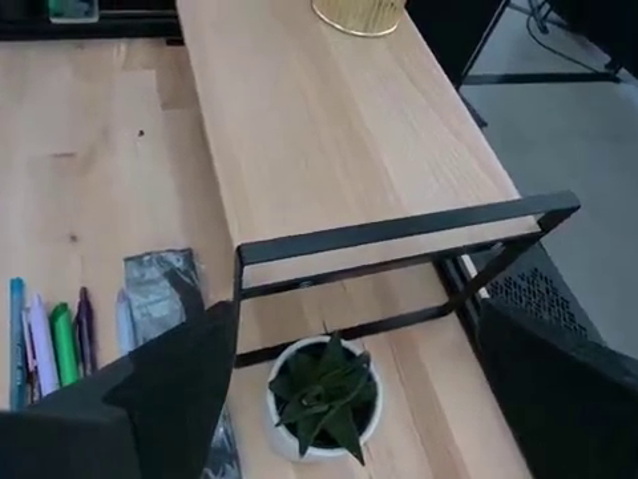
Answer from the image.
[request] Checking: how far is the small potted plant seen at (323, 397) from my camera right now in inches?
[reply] approx. 10.3 in
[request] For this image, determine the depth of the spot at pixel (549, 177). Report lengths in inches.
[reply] approx. 70.2 in
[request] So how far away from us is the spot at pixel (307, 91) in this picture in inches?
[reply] approx. 12.0 in
